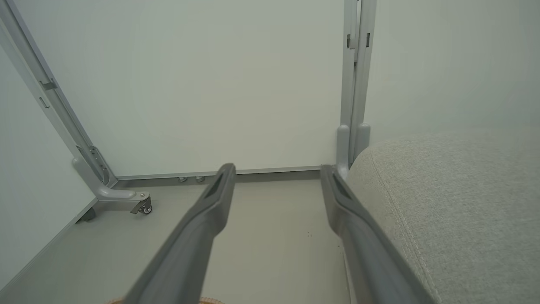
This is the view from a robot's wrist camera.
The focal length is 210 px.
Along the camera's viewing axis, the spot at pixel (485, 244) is 19 cm out.
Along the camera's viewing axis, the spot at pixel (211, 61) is 63 cm out.
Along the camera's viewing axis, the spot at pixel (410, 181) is 29 cm out.
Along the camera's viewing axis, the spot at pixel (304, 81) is 64 cm out.
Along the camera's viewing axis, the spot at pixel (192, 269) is 6 cm out.
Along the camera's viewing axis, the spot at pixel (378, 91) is 63 cm out.
